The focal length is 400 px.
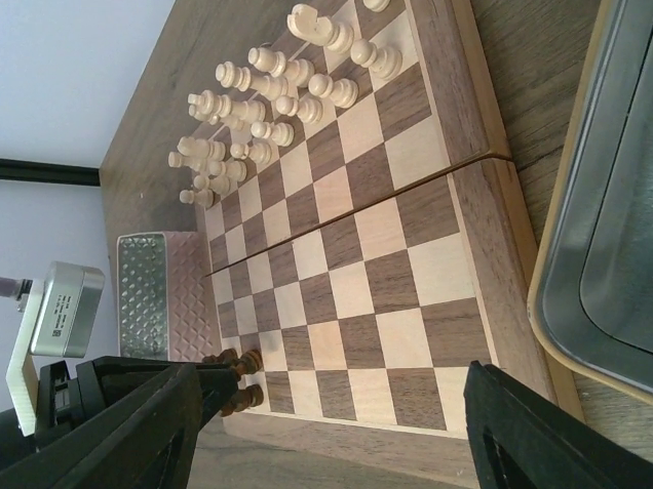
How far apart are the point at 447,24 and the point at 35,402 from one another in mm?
263

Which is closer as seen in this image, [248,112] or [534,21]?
[534,21]

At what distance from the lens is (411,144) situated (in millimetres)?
201

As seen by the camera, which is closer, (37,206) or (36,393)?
(36,393)

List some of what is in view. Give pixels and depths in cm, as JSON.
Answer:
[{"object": "shallow metal tin", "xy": [605, 204], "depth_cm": 15.6}]

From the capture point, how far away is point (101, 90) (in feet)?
2.099

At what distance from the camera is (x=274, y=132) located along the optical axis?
268 millimetres

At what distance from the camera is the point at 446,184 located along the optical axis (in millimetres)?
186

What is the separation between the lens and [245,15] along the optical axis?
366 millimetres

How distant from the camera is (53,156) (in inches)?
29.84

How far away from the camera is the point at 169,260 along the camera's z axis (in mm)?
386

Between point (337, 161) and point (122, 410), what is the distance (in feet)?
0.639

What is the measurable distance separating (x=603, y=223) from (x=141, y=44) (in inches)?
24.90

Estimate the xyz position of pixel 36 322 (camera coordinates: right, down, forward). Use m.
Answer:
(-0.135, 0.036, 0.184)

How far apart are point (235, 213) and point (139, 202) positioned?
0.342m

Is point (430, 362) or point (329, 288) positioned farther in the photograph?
point (329, 288)

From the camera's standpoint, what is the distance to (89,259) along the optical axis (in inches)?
30.28

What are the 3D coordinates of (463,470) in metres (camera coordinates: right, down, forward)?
(0.063, 0.104, 0.183)
